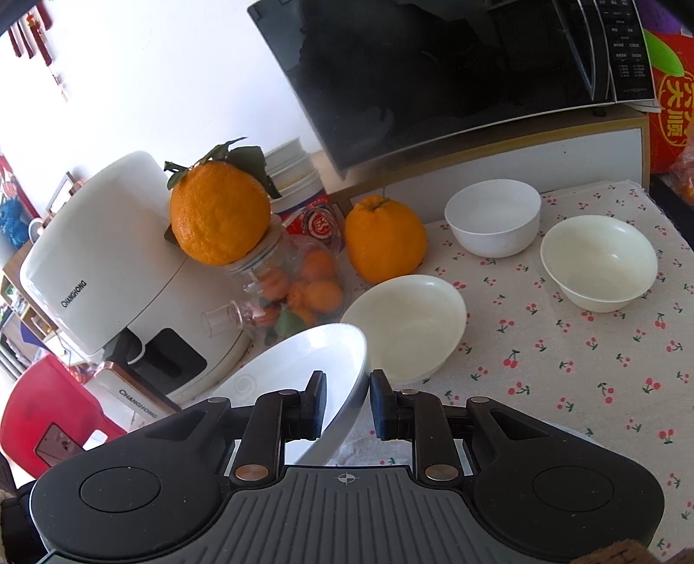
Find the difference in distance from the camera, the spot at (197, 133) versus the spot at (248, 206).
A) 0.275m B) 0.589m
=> A
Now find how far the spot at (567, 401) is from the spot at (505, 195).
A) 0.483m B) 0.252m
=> B
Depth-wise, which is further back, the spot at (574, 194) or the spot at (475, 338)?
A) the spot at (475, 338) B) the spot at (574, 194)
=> B
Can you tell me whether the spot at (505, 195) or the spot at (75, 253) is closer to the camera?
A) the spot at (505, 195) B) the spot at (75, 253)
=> B
